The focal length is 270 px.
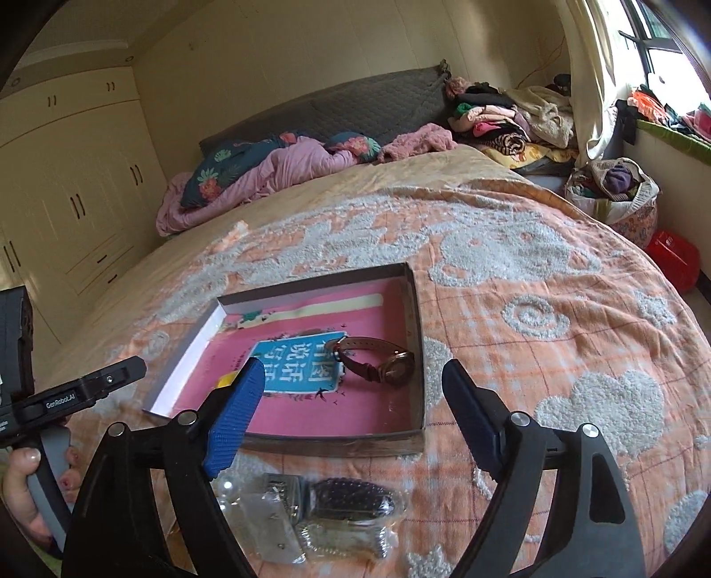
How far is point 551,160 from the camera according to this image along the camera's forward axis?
110.3 cm

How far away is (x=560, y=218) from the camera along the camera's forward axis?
0.39 meters

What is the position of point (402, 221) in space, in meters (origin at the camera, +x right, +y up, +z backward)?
(0.104, 0.149, -0.559)

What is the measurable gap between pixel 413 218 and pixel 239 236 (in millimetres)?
558

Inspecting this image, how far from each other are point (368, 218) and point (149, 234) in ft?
8.32

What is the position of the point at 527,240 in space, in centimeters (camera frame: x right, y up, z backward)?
(27.9, 8.3, -36.8)

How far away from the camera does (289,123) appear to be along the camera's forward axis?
5.858 ft

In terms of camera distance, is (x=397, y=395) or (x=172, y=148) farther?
(x=172, y=148)

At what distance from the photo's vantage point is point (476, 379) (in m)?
0.21

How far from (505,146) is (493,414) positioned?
1.56 metres

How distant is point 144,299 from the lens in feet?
2.14

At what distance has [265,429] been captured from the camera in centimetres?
22.4

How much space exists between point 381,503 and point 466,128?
5.730 feet

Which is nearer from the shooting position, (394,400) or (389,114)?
(394,400)

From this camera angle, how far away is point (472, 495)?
0.14 meters

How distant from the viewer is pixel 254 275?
0.52 m

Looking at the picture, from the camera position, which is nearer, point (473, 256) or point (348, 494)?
point (348, 494)
